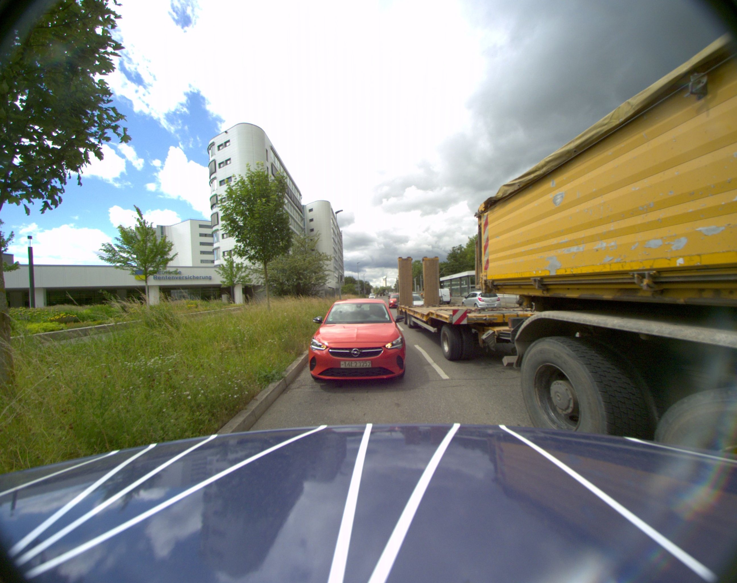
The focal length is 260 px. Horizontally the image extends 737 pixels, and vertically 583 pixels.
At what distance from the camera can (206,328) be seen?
7.24 m

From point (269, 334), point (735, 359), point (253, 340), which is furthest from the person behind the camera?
point (269, 334)

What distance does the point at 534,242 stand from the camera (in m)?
2.39

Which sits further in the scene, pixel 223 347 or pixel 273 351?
pixel 223 347

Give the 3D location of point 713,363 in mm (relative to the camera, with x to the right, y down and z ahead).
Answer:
(1783, 357, 1342)

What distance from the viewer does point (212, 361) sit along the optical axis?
16.2 ft

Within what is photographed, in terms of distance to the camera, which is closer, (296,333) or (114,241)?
(296,333)

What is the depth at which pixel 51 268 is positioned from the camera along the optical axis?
1116 inches

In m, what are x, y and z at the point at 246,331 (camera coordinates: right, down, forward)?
(-3.37, 1.02, 7.05)

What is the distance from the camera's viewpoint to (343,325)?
630 centimetres

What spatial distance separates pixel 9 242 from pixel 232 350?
17.7m

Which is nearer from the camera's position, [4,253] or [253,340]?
[253,340]

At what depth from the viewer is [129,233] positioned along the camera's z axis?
15151 mm

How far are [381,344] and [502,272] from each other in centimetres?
217

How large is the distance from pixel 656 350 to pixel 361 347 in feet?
10.7

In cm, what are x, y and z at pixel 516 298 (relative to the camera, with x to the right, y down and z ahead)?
(156, 5, 275)

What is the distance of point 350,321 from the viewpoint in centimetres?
633

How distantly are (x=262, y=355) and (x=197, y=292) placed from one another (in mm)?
43787

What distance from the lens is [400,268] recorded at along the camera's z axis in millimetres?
14320

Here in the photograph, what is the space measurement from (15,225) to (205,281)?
122 feet

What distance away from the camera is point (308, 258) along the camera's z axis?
21790 millimetres

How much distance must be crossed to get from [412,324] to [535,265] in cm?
766

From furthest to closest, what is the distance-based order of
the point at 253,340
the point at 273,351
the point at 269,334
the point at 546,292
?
the point at 269,334 → the point at 253,340 → the point at 273,351 → the point at 546,292
